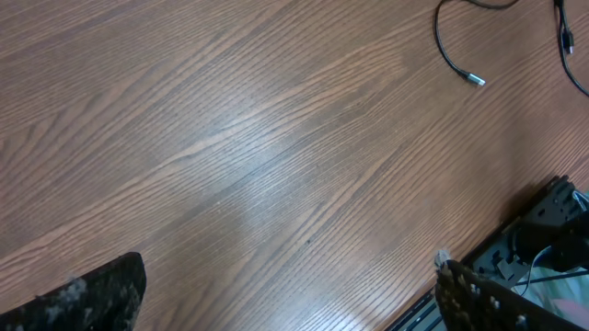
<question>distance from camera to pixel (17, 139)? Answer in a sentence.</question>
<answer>The estimated depth of pixel (17, 139) from the camera is 359 mm.</answer>
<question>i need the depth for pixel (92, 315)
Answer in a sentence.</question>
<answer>Pixel (92, 315) lies at roughly 71 mm from the camera.</answer>
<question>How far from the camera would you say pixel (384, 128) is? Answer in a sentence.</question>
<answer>The range from the camera to pixel (384, 128) is 462 mm.</answer>
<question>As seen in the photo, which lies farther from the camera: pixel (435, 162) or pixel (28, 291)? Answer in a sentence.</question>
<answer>Between pixel (435, 162) and pixel (28, 291), the greater distance from the camera belongs to pixel (435, 162).</answer>
